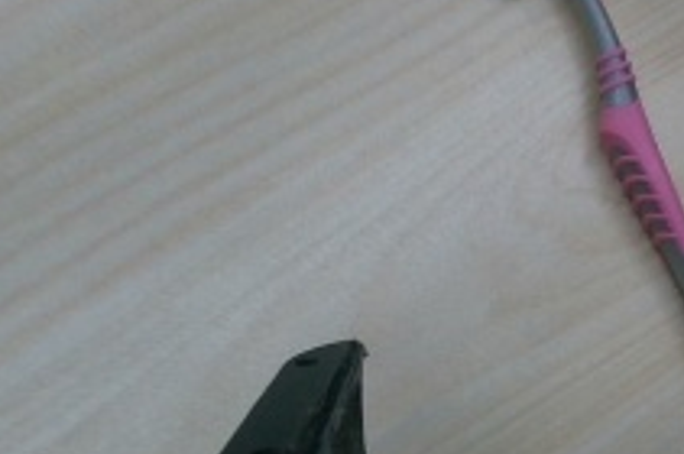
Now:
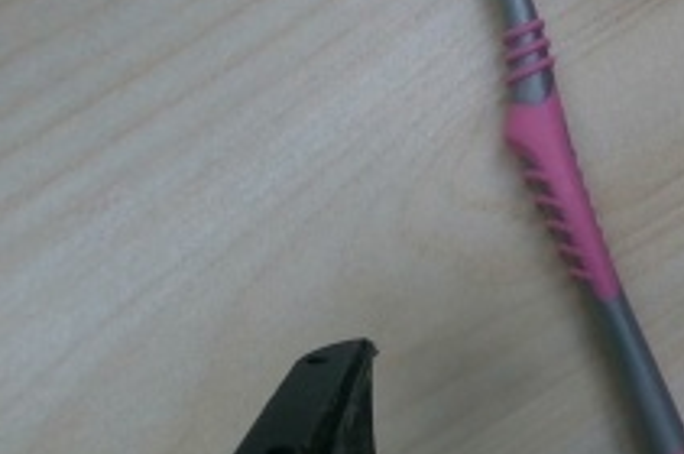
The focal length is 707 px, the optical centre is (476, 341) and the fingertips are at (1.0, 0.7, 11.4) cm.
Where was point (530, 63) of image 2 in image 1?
[617, 78]
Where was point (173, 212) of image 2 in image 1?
[333, 188]
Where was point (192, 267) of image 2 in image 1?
[348, 232]
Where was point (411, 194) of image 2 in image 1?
[524, 180]
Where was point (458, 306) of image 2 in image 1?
[565, 269]
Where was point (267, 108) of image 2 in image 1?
[410, 114]
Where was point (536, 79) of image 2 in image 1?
[623, 89]
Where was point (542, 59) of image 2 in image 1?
[627, 76]
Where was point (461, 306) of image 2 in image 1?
[567, 269]
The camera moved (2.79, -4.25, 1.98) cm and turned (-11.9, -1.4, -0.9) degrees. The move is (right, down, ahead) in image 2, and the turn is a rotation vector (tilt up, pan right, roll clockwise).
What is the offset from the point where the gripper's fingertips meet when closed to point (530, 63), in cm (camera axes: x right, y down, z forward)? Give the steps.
Same point in image 1: (617, 78)
Lens distortion: small
With the camera's turn undone = (617, 78) rotated by (11.9, 1.4, 0.9) degrees = (657, -105)
Parallax in y = -105 - 63 = -168 px
Pixels from centre = -105 - 341 = -446 px
Depth = (focal length · move down - pixels from centre · move ahead) / parallax = (707 · (-4.25) - (-446) · 1.98) / (-168) = (-3004.75 - (-883.08)) / (-168) = -2121.67 / (-168) = 12.6 cm
Right of the camera = (x - centre x) · depth / focal length = (530 - 476) · 12.6 / 707 = 1.0 cm
Down from the camera = (y - centre y) · depth / focal length = (63 - 341) · 12.6 / 707 = -5.0 cm
Offset = (right, down, depth) - fingertips = (1.0, -5.0, 12.6) - (1.0, 0.7, 11.4) = (0.0, -5.7, 1.2) cm
Is that point where the fingertips would close? no
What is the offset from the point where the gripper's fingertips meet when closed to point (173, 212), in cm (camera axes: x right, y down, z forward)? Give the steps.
Same point in image 1: (333, 188)
Lens distortion: small
With the camera's turn undone = (333, 188) rotated by (11.9, 1.4, 0.9) degrees = (345, 23)
Parallax in y = 23 - 212 = -189 px
Pixels from centre = 23 - 341 = -318 px
Depth = (focal length · move down - pixels from centre · move ahead) / parallax = (707 · (-4.25) - (-318) · 1.98) / (-189) = (-3004.75 - (-629.64)) / (-189) = -2375.11 / (-189) = 12.6 cm
Right of the camera = (x - centre x) · depth / focal length = (173 - 476) · 12.6 / 707 = -5.4 cm
Down from the camera = (y - centre y) · depth / focal length = (212 - 341) · 12.6 / 707 = -2.3 cm
Offset = (right, down, depth) - fingertips = (-5.4, -2.3, 12.6) - (1.0, 0.7, 11.4) = (-6.4, -3.0, 1.2) cm
Is that point where the fingertips would close? no
